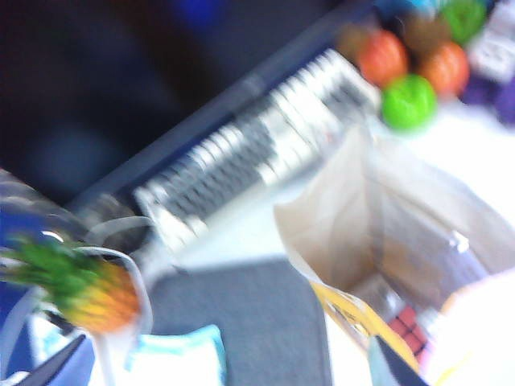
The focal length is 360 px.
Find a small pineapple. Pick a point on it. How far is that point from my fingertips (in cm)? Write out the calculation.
Where the fingertips would meet: at (228, 340), depth ≈ 9.5 cm
Small pineapple: at (92, 289), depth ≈ 50.7 cm
Forward = object depth - fingertip depth = 50.7 - 9.5 = 41.2 cm
Right of the fingertips ≈ -22.9 cm
Down from the fingertips ≈ 9.5 cm
Straight-line distance = √(forward² + right² + down²) = √(41.2² + (-22.9)² + 9.5²) = 48.1 cm
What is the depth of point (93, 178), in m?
0.484
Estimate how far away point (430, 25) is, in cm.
53.2
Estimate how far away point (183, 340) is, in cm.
49.8
